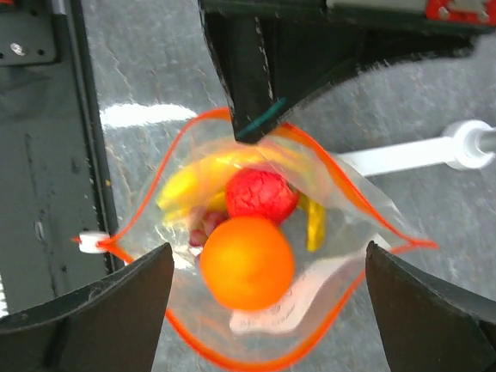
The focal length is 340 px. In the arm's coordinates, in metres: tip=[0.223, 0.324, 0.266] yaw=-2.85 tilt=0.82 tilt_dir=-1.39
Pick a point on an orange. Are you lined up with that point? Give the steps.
Orange: at (247, 259)
Going straight down, the gripper lands at: (253, 227)
Error right in the picture ≈ -0.006 m
Error up in the picture ≈ -0.022 m
Picture right, in the arm's axes = (cos(yaw), sin(yaw)) = (cos(-2.85), sin(-2.85)) = (-0.958, -0.287)
Picture up, in the arm's axes = (-sin(yaw), cos(yaw)) = (0.287, -0.958)
Move = error right · picture right + error up · picture up = -0.006 · (-0.958, -0.287) + (-0.022) · (0.287, -0.958) = (-0.001, 0.023) m
Goal = tip + move = (0.223, 0.324) + (-0.001, 0.023) = (0.222, 0.347) m
Distance to move = √((-0.001)² + 0.023²) = 0.023 m
Lined up (within 0.02 m)? 0.023 ≥ 0.02, so no
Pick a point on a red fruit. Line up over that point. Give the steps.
Red fruit: at (254, 192)
Going straight down, the gripper lands at: (253, 227)
Error right in the picture ≈ 0.004 m
Error up in the picture ≈ 0.027 m
Picture right, in the arm's axes = (cos(yaw), sin(yaw)) = (cos(-2.85), sin(-2.85)) = (-0.958, -0.287)
Picture up, in the arm's axes = (-sin(yaw), cos(yaw)) = (0.287, -0.958)
Move = error right · picture right + error up · picture up = 0.004 · (-0.958, -0.287) + 0.027 · (0.287, -0.958) = (0.004, -0.027) m
Goal = tip + move = (0.223, 0.324) + (0.004, -0.027) = (0.227, 0.297) m
Distance to move = √(0.004² + (-0.027)²) = 0.027 m
Already lined up (within 0.02 m)? 0.027 ≥ 0.02, so no
